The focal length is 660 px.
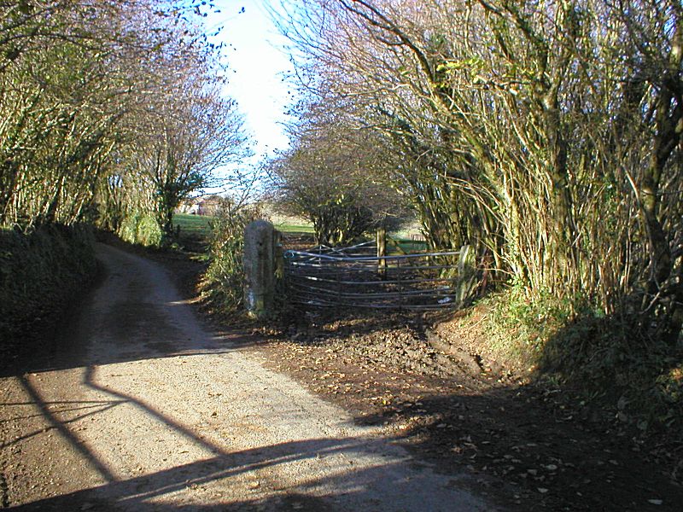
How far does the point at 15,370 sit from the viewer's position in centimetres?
864

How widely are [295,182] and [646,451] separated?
2294 cm

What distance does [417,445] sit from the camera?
5.81 metres

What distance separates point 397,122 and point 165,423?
8644 mm

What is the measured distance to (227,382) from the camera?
26.5 feet

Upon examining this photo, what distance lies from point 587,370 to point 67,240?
59.1 feet

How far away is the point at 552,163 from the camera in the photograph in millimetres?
8375

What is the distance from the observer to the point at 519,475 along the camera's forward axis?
16.9 ft

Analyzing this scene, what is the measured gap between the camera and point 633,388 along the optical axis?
6.52 metres

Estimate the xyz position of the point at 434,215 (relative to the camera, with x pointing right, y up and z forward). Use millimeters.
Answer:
(2495, 1092, 17656)

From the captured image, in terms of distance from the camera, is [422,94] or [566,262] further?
[422,94]

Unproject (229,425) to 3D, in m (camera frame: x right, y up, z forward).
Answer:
(-1.09, -1.65, 6.38)

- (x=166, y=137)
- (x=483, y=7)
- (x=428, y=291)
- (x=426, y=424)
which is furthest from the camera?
(x=166, y=137)

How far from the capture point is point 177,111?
20.8 m

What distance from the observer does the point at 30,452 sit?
5734mm

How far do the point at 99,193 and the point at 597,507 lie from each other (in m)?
36.7

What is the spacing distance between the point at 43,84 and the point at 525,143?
9710mm

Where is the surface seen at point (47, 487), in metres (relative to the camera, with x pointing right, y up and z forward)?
(-2.25, -1.78, 5.02)

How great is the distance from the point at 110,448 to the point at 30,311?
8.81 metres

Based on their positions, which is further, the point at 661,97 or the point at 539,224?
the point at 539,224

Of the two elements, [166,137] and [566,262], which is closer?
[566,262]

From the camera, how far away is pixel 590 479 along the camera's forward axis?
5125 mm

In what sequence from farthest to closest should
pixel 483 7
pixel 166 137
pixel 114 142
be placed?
pixel 166 137
pixel 114 142
pixel 483 7
